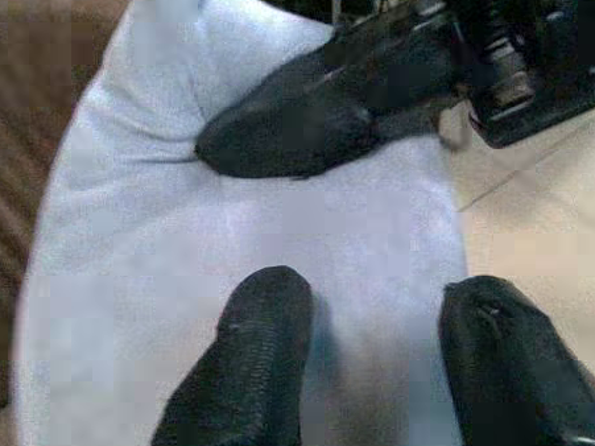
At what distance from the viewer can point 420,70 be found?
0.148m

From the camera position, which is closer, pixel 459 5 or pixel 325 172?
pixel 459 5

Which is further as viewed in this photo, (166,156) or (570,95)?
(166,156)

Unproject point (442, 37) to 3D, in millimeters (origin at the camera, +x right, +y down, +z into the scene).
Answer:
(39, -49, 144)

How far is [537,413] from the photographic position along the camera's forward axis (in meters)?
0.060

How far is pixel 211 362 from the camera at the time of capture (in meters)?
0.071

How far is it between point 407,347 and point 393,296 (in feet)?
0.042

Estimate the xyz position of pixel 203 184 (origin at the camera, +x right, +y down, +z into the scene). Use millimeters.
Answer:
(-26, -11, 155)

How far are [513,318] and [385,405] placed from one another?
0.122 feet

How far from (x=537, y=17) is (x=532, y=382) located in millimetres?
103

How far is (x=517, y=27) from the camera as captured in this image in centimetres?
13.8

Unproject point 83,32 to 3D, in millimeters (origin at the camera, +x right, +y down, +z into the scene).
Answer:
(-191, -170, 504)

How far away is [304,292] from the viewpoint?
0.095 meters

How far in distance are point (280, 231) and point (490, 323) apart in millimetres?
69

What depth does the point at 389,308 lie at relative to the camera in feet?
0.375

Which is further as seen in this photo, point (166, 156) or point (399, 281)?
point (166, 156)

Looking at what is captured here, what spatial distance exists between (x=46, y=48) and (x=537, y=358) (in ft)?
1.739

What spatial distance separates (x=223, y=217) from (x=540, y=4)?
0.095 meters

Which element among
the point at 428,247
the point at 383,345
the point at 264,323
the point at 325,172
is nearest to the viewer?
the point at 264,323

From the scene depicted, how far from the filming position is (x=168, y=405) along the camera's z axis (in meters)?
0.069

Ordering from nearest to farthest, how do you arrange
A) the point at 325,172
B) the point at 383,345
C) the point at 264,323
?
the point at 264,323 < the point at 383,345 < the point at 325,172

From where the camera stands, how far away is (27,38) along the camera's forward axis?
0.498 metres

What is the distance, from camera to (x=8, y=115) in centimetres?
49.9
